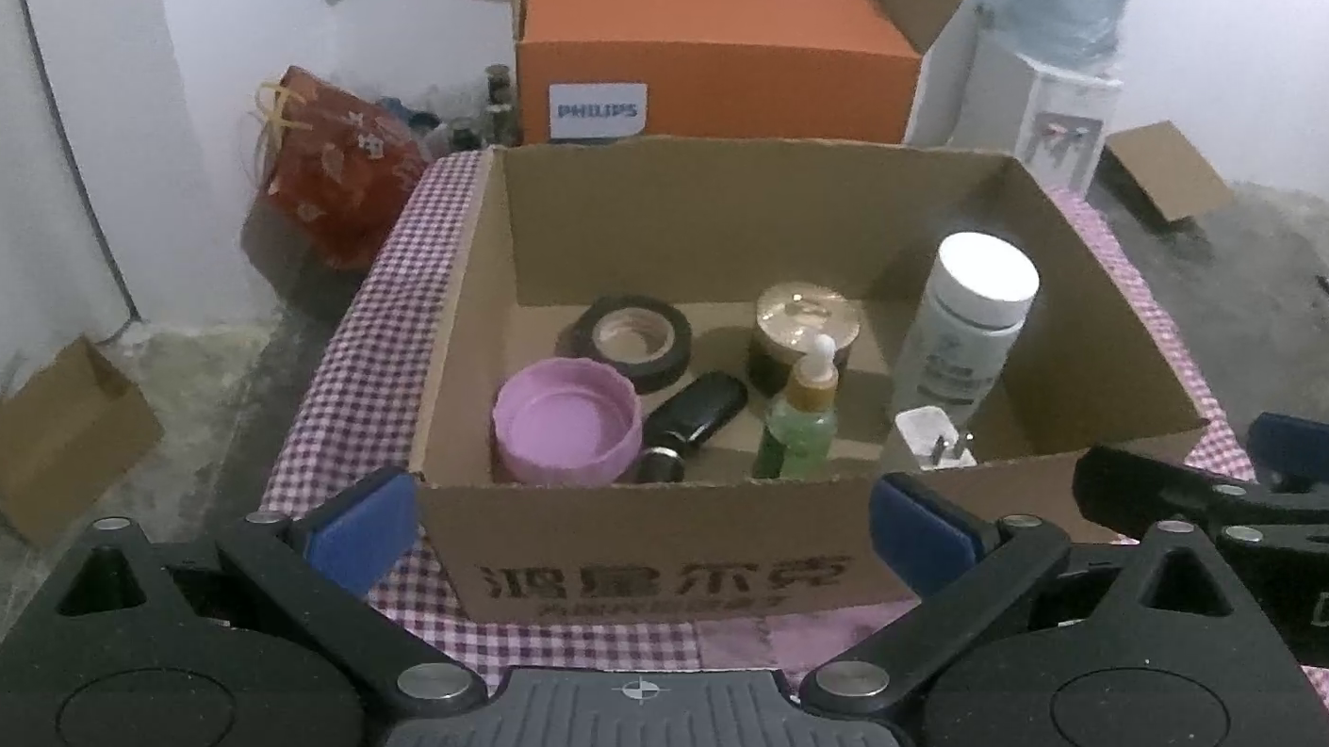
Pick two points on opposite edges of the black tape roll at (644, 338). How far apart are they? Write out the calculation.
Actual size ≈ 6.5 cm
Edge pixels: (588, 308), (686, 368)
Size in the image = sqrt((686 - 588)^2 + (368 - 308)^2) = 115 px
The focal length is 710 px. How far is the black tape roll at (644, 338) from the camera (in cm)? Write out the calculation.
Depth = focal length * actual size / size in the image = 710 * 6.5 / 115 = 40.1 cm
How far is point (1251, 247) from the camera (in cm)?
138.0
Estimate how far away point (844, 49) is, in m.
0.654
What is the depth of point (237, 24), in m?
0.901
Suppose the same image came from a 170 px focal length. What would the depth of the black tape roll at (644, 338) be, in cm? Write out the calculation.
Depth = focal length * actual size / size in the image = 170 * 6.5 / 115 = 9.6 cm
